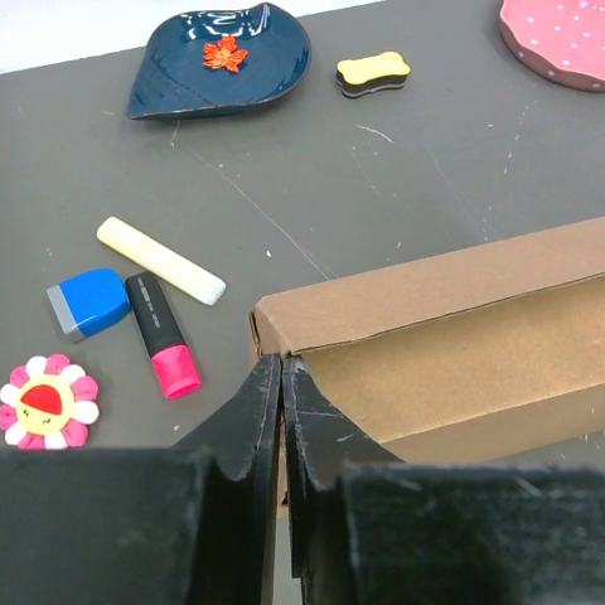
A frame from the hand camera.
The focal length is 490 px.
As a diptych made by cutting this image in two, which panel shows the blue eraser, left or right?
left

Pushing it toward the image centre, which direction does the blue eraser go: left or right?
right

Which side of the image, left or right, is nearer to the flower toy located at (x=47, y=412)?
left

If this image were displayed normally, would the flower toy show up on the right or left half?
left

